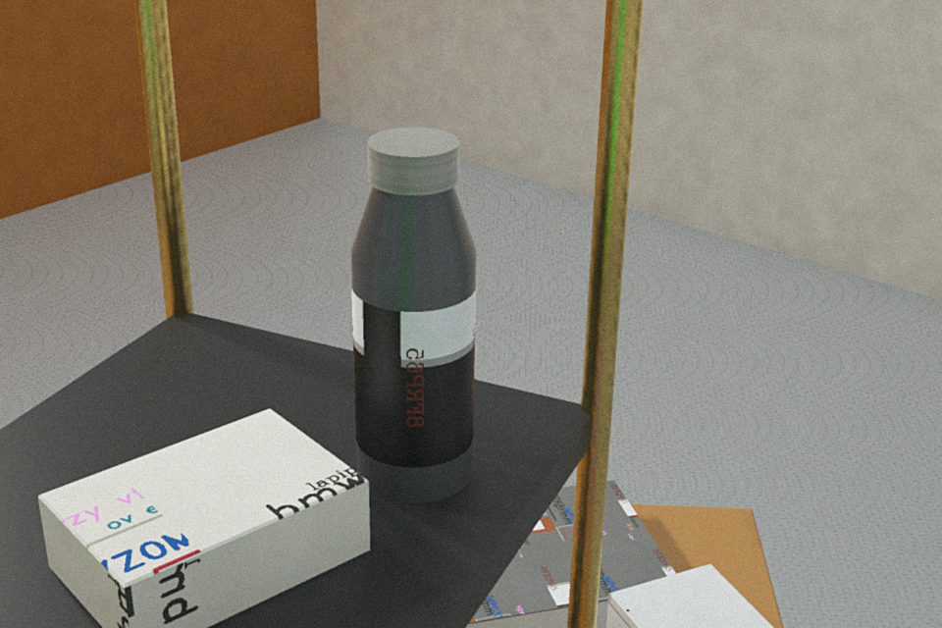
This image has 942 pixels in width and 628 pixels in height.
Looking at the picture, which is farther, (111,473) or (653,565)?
(653,565)

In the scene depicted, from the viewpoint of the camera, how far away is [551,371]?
256.4 cm

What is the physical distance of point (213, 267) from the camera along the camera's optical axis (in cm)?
298.8

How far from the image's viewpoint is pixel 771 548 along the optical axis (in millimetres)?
2051

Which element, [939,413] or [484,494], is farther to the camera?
[939,413]

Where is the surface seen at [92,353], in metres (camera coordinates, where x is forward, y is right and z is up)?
(2.600, -0.768, -0.081)

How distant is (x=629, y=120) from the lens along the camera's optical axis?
458 millimetres

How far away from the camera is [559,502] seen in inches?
34.35

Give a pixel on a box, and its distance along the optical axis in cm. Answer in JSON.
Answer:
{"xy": [205, 526], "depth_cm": 39.2}

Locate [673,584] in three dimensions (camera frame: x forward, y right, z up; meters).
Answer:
(0.734, 0.116, -0.155)

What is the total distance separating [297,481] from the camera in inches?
16.32

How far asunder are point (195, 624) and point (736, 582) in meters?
0.54

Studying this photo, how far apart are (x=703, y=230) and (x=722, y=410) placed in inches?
35.52

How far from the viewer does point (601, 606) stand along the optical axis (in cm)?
78.4

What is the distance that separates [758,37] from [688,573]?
2419 millimetres

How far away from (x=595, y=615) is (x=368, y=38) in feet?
11.02

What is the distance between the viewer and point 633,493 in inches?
85.97

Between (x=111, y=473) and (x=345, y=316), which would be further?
(x=345, y=316)
